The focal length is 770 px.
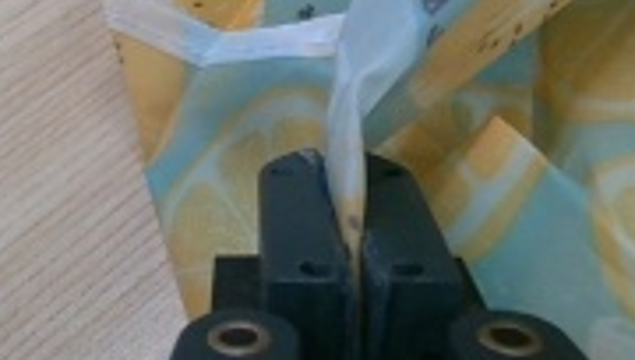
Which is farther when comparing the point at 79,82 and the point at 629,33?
the point at 79,82

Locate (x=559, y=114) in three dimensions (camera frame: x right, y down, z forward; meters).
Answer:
(0.032, -0.009, 0.105)

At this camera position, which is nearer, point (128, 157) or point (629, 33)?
point (629, 33)

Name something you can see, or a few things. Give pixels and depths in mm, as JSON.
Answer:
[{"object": "lemon-print cloth", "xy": [633, 104], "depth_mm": 115}]

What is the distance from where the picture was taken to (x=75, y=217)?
13.5 cm

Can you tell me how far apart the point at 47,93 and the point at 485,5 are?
0.299ft

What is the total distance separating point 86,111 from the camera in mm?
143

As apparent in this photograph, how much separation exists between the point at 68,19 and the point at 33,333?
0.064 meters

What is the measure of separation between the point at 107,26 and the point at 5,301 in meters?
0.057

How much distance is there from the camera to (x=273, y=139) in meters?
0.115

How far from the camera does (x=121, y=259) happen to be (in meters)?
0.131

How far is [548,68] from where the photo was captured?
10.6 cm

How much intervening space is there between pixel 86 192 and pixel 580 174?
0.084 m

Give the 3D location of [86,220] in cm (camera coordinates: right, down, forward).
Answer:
(-4.1, 0.7, 13.4)

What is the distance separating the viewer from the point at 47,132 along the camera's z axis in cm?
14.2

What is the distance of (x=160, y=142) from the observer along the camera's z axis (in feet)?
0.406

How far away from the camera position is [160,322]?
0.125m
